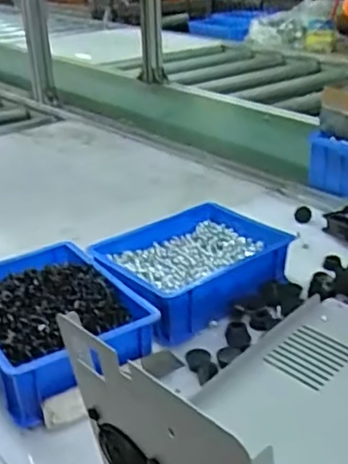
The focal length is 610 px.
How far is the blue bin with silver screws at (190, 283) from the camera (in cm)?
68.8
